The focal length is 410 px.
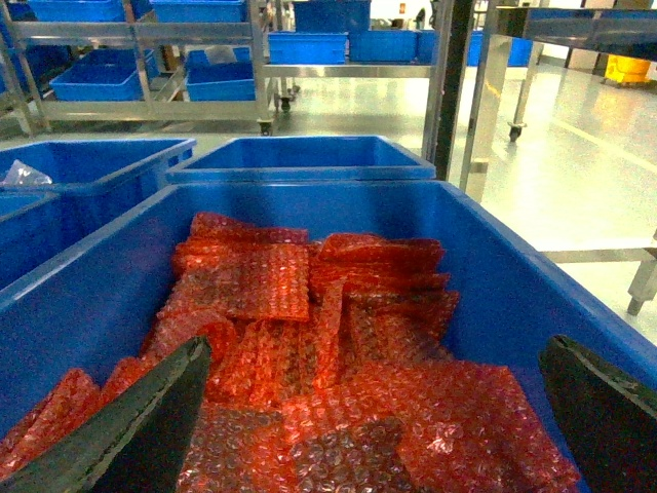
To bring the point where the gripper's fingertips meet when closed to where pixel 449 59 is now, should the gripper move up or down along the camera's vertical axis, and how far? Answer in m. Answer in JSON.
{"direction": "up", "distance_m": 0.366}

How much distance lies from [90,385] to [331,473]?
0.543ft

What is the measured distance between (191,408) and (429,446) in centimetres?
17.3

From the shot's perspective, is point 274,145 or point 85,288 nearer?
point 85,288

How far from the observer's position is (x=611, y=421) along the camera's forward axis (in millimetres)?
79

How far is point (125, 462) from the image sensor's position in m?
0.065

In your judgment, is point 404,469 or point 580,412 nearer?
point 580,412

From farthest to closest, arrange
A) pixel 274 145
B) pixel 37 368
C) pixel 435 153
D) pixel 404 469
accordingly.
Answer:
1. pixel 274 145
2. pixel 435 153
3. pixel 37 368
4. pixel 404 469

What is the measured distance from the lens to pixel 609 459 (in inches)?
3.15

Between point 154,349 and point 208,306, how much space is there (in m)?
0.060

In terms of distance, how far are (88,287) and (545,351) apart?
30.8 centimetres

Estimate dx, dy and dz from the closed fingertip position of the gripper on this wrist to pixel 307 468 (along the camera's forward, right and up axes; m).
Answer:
(0.120, -0.024, -0.093)

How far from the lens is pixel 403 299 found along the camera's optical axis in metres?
0.424

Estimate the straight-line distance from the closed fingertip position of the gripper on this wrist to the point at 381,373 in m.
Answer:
0.187

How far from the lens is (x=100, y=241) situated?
0.321 metres

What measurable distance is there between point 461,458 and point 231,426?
13.0cm

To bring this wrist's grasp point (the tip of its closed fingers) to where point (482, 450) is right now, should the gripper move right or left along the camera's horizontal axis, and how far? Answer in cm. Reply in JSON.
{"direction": "right", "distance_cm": 7.0}

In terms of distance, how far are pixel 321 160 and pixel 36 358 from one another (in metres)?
0.783

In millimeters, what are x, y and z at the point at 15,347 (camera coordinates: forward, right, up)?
(232, -181, -53)

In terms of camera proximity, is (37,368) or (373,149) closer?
(37,368)

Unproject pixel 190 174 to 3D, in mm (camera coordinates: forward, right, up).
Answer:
(514, -182, 102)

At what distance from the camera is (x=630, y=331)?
0.203 meters

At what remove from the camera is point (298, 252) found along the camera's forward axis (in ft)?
1.468

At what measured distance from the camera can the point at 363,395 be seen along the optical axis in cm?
25.9

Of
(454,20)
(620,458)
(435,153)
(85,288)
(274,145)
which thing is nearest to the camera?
(620,458)

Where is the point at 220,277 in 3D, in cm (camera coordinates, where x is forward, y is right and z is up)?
(41.5, -11.6, -2.3)

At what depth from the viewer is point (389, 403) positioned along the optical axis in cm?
25.1
